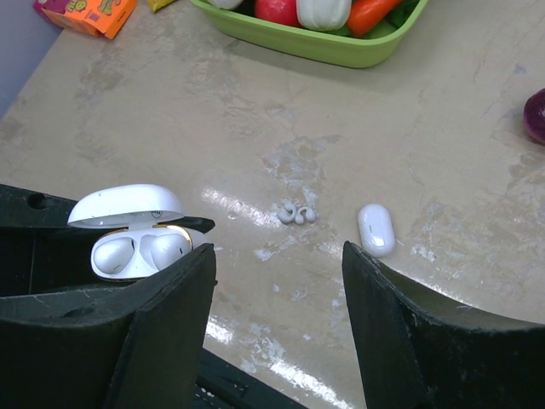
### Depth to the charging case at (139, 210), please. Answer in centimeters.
13.5 cm

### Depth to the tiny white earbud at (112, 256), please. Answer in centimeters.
14.2 cm

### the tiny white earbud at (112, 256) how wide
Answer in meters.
0.019 m

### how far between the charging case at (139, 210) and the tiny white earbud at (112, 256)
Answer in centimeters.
2.5 cm

